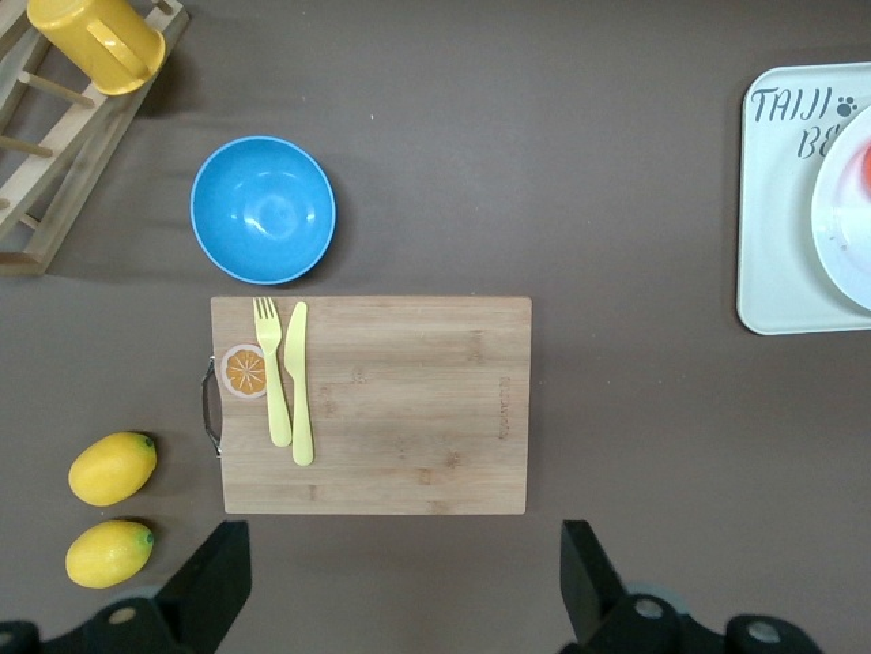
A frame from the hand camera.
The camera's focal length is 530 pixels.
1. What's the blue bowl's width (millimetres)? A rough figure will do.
131mm
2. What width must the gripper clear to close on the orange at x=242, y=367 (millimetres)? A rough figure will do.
46mm
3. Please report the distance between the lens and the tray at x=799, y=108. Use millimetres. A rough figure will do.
524mm
